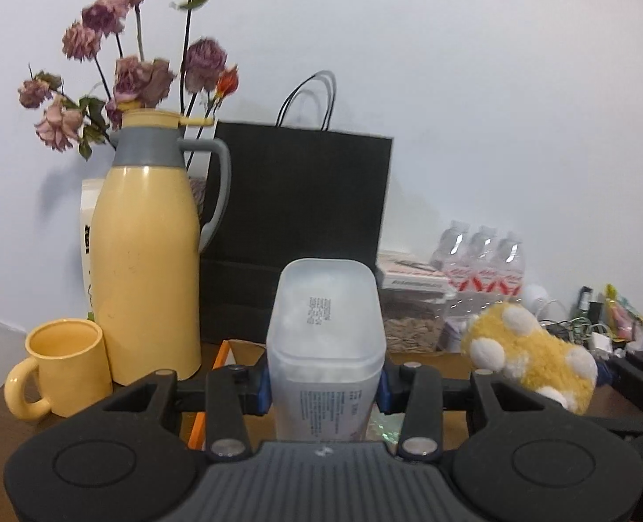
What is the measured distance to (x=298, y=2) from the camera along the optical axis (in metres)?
0.470

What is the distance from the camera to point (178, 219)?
327 millimetres

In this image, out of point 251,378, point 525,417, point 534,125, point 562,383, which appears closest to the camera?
point 525,417

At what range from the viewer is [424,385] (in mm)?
89

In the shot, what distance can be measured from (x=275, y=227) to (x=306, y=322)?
1.164 ft

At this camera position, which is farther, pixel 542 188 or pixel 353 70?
pixel 542 188

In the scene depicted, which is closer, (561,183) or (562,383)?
(562,383)

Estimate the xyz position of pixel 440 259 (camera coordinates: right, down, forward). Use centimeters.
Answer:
(21.3, -0.4, 56.1)

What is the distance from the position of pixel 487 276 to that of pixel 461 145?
24.6cm

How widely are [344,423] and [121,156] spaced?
0.342m

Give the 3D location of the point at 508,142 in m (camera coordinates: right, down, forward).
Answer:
(0.368, -0.237, 0.542)

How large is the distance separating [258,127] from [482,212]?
16.94 inches

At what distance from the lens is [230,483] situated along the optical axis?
0.047m

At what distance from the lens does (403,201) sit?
0.562 meters

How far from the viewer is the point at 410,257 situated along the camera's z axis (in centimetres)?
55.4

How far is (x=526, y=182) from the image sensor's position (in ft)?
1.837

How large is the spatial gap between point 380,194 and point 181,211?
0.847 feet

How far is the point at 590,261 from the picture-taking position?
60.2 cm

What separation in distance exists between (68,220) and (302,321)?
682 millimetres

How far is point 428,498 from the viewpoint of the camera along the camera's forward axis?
0.043 meters

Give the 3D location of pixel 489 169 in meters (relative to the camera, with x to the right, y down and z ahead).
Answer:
(0.319, -0.177, 0.553)

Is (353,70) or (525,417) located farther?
(353,70)

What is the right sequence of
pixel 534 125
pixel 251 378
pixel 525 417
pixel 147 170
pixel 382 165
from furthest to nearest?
pixel 534 125, pixel 382 165, pixel 147 170, pixel 251 378, pixel 525 417
